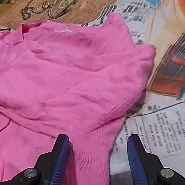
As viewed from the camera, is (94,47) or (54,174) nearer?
(54,174)

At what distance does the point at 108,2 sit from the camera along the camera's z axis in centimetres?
39.8

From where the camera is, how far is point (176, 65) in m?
0.18

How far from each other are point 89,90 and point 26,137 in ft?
0.23

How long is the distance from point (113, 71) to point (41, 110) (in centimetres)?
7.8

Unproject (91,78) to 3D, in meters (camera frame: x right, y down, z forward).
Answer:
(-0.001, -0.014, 0.171)

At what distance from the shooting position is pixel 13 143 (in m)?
0.15

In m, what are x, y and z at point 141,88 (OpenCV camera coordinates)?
(0.043, -0.004, 0.153)

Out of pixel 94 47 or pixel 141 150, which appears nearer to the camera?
pixel 141 150

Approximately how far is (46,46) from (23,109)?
3.95 inches

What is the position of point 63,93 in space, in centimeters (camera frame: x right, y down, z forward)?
(-2.6, 0.1, 15.9)

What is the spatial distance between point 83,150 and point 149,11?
272mm

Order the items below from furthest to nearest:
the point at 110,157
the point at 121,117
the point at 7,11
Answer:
the point at 7,11 > the point at 121,117 > the point at 110,157

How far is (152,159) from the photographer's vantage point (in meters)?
0.09

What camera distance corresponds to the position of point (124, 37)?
206mm

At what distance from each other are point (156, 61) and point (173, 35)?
57 mm

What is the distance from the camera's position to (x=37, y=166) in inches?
3.27

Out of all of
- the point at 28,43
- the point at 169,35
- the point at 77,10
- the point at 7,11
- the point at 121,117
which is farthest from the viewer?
the point at 7,11

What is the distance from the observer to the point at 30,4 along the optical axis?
0.51 metres

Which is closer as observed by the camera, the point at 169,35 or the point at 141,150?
the point at 141,150

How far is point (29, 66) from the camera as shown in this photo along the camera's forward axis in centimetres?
18.6

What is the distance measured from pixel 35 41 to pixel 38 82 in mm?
117

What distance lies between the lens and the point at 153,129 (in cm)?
14.6
